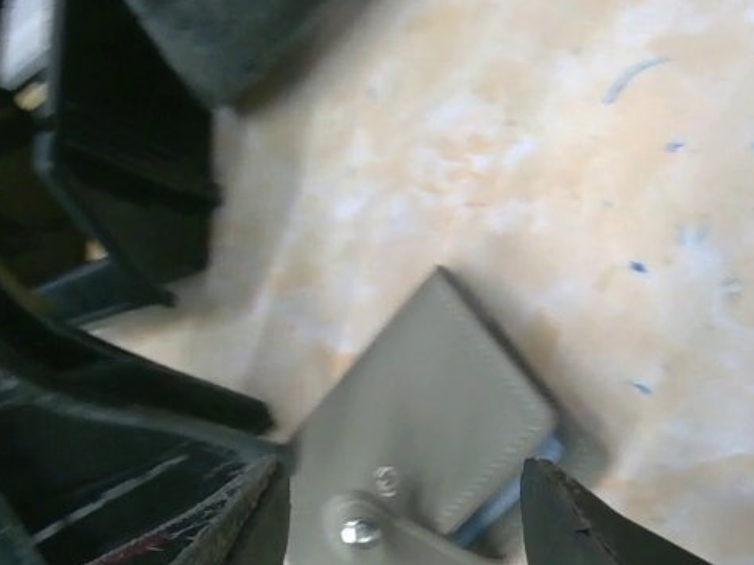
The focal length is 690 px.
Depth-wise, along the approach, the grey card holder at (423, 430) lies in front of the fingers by 4.0cm.
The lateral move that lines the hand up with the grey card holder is 0.3cm to the right.
